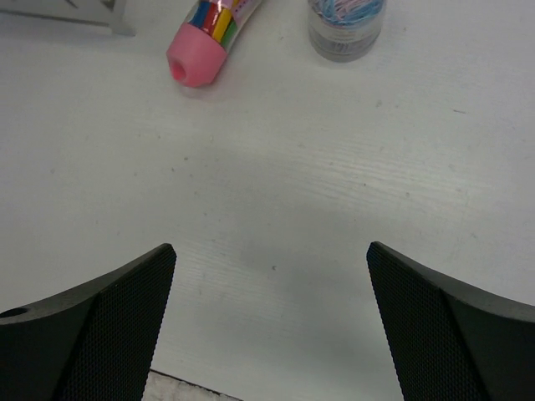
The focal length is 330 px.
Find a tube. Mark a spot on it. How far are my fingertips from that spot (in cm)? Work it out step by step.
Where the fingertips would meet: at (271, 245), depth ≈ 14.9 cm
Tube: at (201, 45), depth ≈ 25.3 cm
Forward = object depth − fingertip depth = 25.3 − 14.9 = 10.4 cm
Right of the fingertips ≈ -5.5 cm
Down from the fingertips ≈ -14.2 cm
Distance = √(forward² + right² + down²) = √(10.4² + (-5.5)² + (-14.2)²) = 18.4 cm
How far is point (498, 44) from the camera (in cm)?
25.7
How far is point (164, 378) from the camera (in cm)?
27.7
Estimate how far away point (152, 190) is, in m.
0.293
